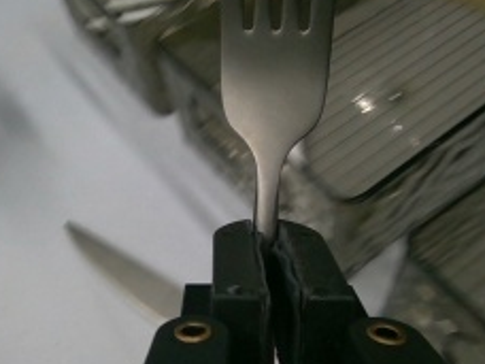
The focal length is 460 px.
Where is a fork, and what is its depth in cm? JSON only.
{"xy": [275, 58], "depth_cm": 8.3}
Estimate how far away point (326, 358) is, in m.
0.071
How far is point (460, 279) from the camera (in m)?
0.233
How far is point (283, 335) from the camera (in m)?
0.081
